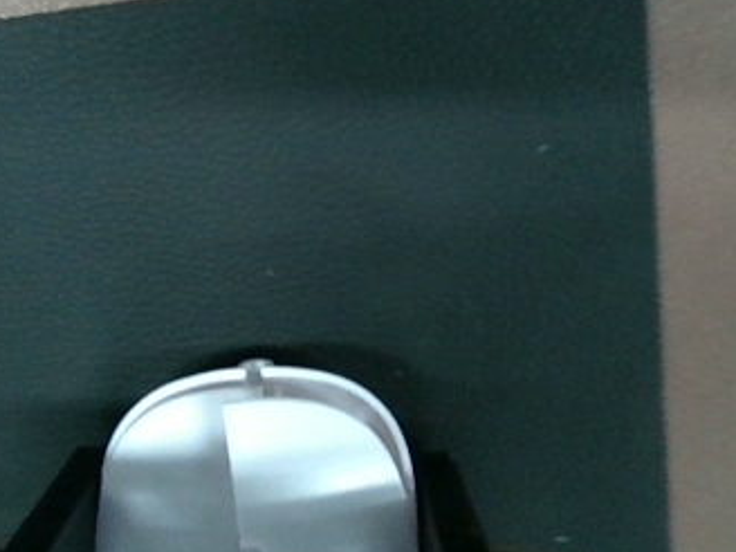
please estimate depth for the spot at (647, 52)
The estimated depth of the spot at (647, 52) from the camera is 0.142 m.
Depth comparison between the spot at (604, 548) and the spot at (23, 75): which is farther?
Of the spot at (604, 548) and the spot at (23, 75), the one sitting further away is the spot at (604, 548).
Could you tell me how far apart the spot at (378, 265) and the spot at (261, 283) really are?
The spot at (378, 265) and the spot at (261, 283) sit about 0.021 m from each other.
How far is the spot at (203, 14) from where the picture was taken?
In this image, the depth of the spot at (203, 14) is roughly 0.138 m.
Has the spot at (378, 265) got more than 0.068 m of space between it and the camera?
Yep.
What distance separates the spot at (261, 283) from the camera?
The range from the camera to the spot at (261, 283) is 0.153 m.
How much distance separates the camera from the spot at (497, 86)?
From the viewpoint of this photo, the spot at (497, 86) is 0.143 m away.
